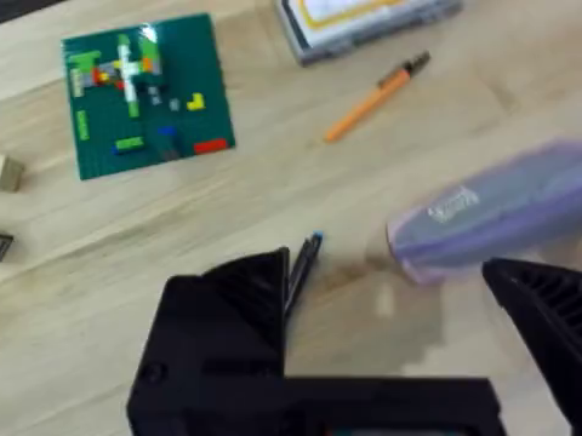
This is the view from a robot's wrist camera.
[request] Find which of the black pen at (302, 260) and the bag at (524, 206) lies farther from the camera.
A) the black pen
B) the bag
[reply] A
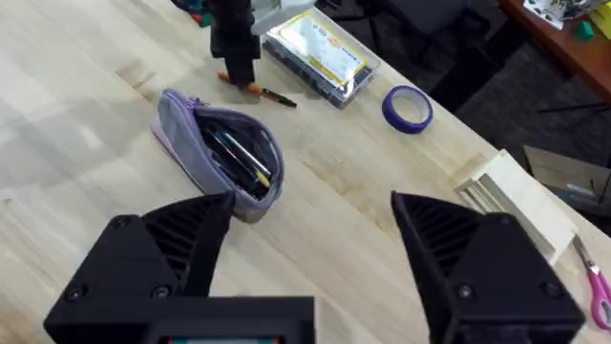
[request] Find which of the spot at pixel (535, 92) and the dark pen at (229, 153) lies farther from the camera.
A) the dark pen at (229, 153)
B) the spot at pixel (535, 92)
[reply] B
